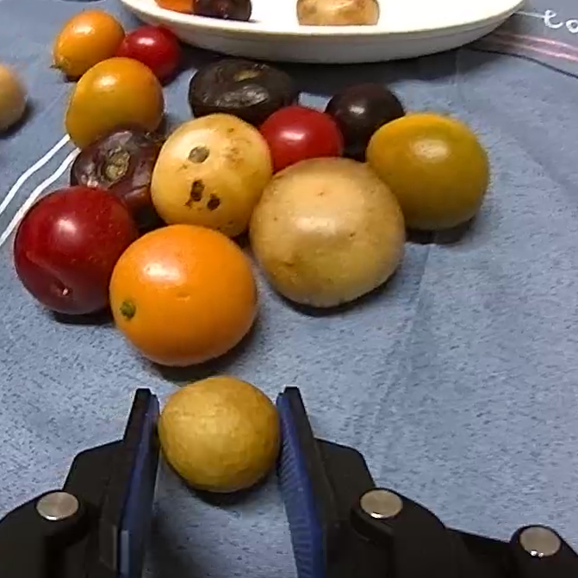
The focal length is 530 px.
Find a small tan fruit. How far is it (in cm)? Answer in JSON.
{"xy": [219, 432], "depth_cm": 10.4}
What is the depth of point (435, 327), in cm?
14.2
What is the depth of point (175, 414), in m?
0.11
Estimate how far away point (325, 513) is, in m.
0.08
